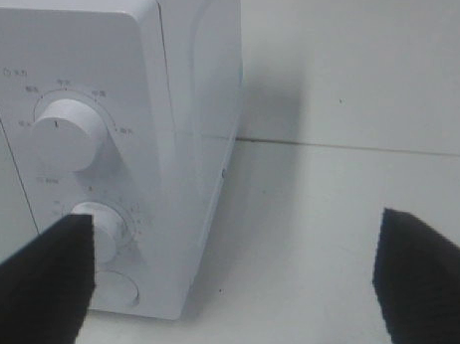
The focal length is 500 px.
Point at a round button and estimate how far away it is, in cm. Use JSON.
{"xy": [70, 133], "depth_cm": 26.6}
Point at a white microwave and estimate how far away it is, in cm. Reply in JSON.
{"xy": [79, 48], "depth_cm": 25.7}
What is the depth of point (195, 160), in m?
0.38
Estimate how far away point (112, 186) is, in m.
0.30
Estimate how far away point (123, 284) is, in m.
0.35
